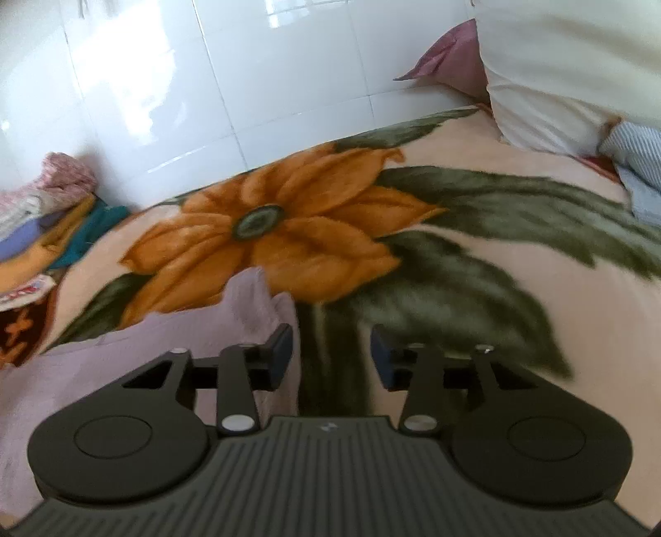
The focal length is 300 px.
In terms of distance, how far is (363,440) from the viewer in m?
0.052

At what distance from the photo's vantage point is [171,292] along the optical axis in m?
0.358

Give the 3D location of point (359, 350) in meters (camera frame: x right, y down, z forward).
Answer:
(0.019, 0.058, 0.189)

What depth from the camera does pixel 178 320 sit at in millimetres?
255

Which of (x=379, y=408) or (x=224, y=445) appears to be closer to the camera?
(x=224, y=445)

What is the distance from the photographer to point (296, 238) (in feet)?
1.240

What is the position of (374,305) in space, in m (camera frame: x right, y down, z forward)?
(0.032, 0.033, 0.220)

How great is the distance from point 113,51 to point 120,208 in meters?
0.388

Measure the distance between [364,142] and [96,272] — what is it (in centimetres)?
53.6

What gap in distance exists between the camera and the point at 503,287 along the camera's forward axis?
0.636ft

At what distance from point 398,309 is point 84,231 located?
2.100 ft

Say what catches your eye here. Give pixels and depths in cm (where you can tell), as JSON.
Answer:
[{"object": "white pillow", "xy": [558, 83], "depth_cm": 30.6}, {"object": "pink cushion", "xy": [450, 58], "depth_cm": 48.4}, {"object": "striped cloth", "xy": [636, 153]}, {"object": "tiled wall", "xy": [248, 83], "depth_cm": 58.7}]

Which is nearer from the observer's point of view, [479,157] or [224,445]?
[224,445]

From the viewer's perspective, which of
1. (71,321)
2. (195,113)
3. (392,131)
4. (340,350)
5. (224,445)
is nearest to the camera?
(224,445)

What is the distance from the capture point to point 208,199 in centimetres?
50.3

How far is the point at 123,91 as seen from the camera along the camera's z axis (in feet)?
1.669

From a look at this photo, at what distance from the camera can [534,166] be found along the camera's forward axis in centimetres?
36.9

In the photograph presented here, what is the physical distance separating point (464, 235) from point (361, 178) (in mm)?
218
